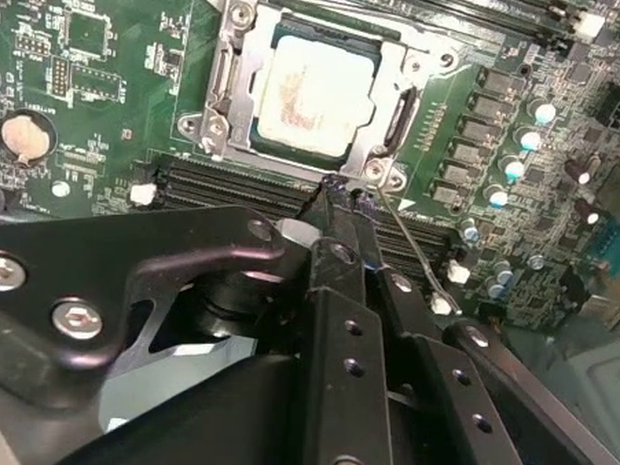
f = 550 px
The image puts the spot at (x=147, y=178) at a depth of 0.227 m.
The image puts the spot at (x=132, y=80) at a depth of 0.222 m.
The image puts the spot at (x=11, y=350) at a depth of 0.064 m.
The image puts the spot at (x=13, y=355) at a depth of 0.064 m.
